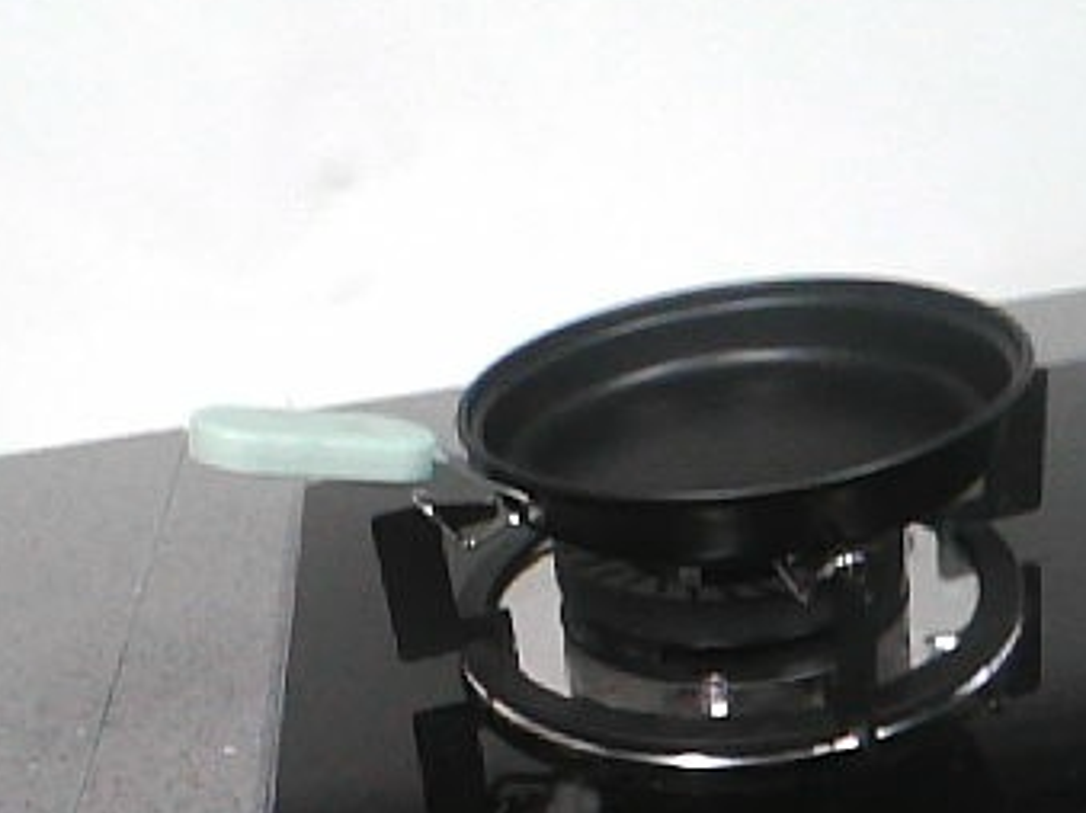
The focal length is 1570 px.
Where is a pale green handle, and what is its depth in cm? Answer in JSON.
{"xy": [264, 440], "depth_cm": 39.9}
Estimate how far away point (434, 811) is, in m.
0.440
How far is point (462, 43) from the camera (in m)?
0.681
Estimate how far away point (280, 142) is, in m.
0.693
